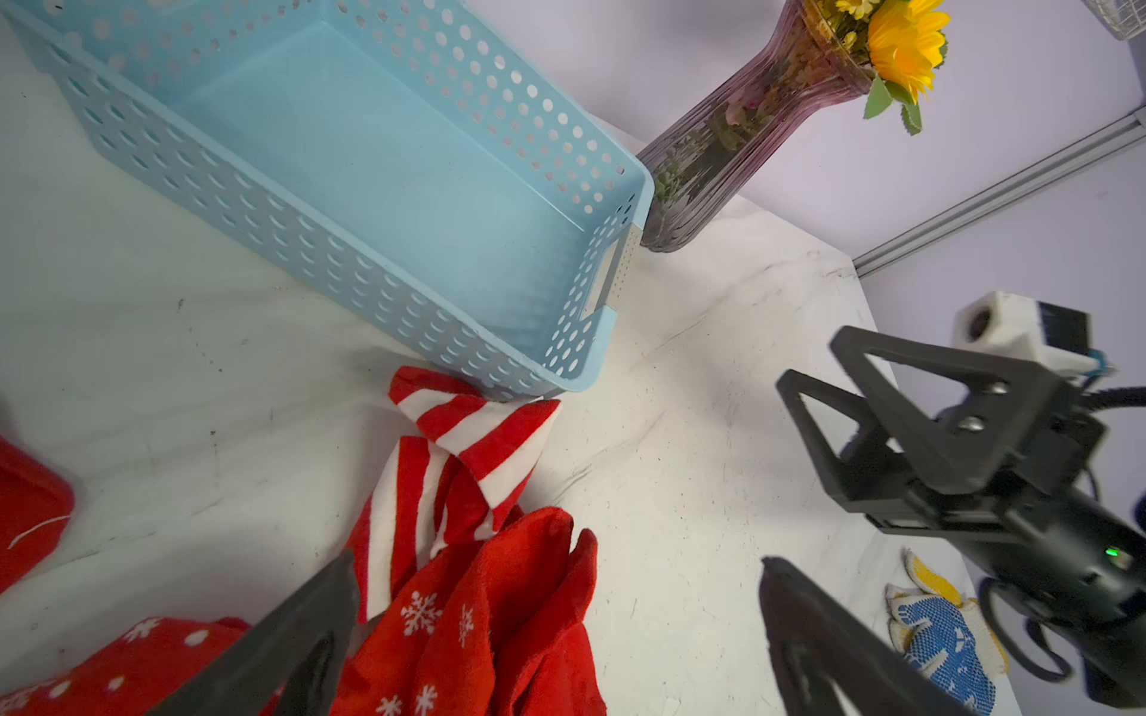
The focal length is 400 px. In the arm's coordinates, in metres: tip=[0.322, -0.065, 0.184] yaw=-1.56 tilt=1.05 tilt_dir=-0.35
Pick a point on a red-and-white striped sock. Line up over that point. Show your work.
Red-and-white striped sock: at (478, 435)
Spot straight below the gripper: (415, 578)
Offset right in the picture ~ 0.014 m
Offset up in the picture ~ 0.064 m
Picture right, in the arm's axes = (cos(yaw), sin(yaw)) = (cos(-1.56), sin(-1.56)) = (0.011, -1.000)
Picture up, in the arm's axes = (-sin(yaw), cos(yaw)) = (1.000, 0.011)
Move = offset right * picture right + offset up * picture up = 0.014 * (0.011, -1.000) + 0.064 * (1.000, 0.011) = (0.064, -0.013) m
New position = tip + move = (0.322, -0.065) + (0.064, -0.013) = (0.386, -0.078) m
Distance to move = sqrt(0.064**2 + (-0.013)**2) = 0.065 m
Lined up before the move (within 0.02 m)? 0.065 >= 0.02, so no
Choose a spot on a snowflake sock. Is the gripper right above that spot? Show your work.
Snowflake sock: at (459, 614)
Spot straight below the gripper: (415, 578)
Offset right in the picture ~ 0.015 m
Offset up in the picture ~ -0.015 m
Picture right, in the arm's axes = (cos(yaw), sin(yaw)) = (cos(-1.56), sin(-1.56)) = (0.011, -1.000)
Picture up, in the arm's axes = (-sin(yaw), cos(yaw)) = (1.000, 0.011)
Move = offset right * picture right + offset up * picture up = 0.015 * (0.011, -1.000) + (-0.015) * (1.000, 0.011) = (-0.015, -0.015) m
New position = tip + move = (0.322, -0.065) + (-0.015, -0.015) = (0.307, -0.080) m
Distance to move = sqrt((-0.015)**2 + (-0.015)**2) = 0.021 m
Lined up (within 0.02 m)? 0.021 >= 0.02, so no
